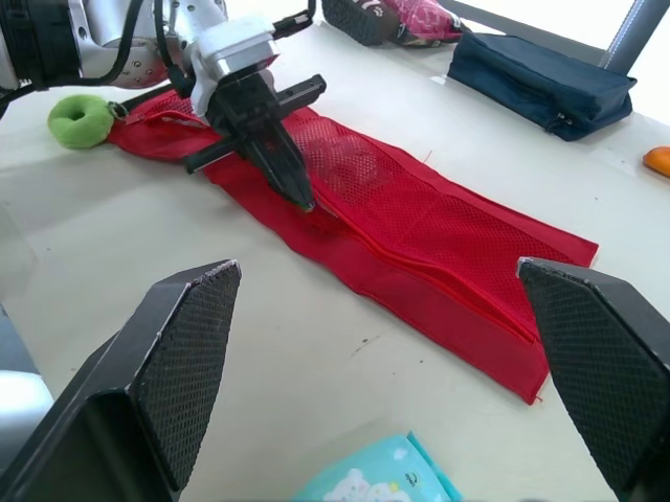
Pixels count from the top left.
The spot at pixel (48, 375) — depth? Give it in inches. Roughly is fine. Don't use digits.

Nine inches

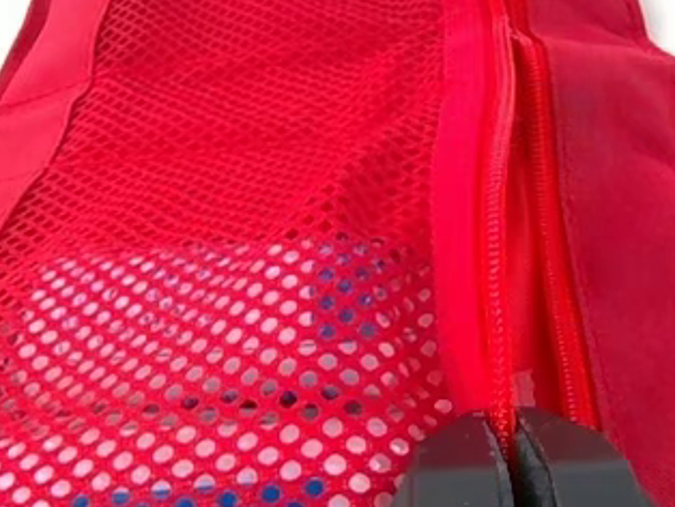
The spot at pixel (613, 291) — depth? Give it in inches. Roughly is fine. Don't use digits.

Six inches

